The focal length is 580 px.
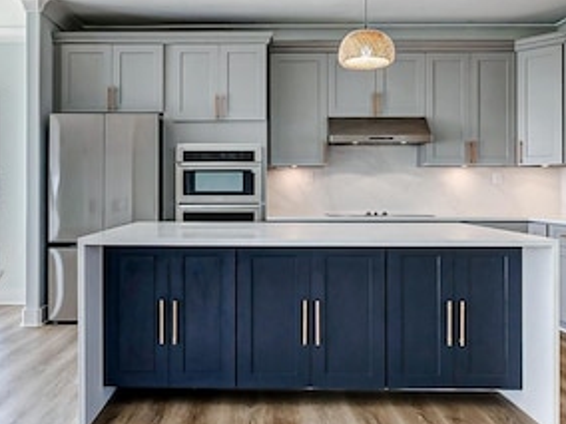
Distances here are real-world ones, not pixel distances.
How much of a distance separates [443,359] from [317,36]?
3555mm

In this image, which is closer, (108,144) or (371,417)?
(371,417)

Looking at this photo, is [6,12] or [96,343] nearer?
[96,343]

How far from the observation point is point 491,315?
2.98m

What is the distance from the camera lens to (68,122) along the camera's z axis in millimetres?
4821

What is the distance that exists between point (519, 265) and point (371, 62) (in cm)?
131

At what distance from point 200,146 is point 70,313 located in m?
1.81

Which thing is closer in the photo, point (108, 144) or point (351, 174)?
point (108, 144)

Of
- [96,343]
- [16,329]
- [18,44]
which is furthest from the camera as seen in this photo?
[18,44]

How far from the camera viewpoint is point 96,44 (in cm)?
508

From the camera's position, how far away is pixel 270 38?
17.0ft

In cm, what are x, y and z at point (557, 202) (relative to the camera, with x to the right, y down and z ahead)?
(268, -11, 586)

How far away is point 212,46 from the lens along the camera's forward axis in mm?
5171

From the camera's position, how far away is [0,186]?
5.59 meters

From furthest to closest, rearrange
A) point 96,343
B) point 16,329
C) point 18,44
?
1. point 18,44
2. point 16,329
3. point 96,343

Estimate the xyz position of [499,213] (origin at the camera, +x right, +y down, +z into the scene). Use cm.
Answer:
(211, 1, 583)

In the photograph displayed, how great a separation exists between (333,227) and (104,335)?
1.41 m

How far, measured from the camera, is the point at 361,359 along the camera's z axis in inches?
117

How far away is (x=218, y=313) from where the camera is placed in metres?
2.94

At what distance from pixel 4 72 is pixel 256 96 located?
2.60 metres

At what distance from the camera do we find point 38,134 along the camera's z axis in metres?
4.77

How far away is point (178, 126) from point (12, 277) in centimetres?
230

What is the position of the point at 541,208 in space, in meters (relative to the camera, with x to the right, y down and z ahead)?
(2.51, -0.05, 5.83)
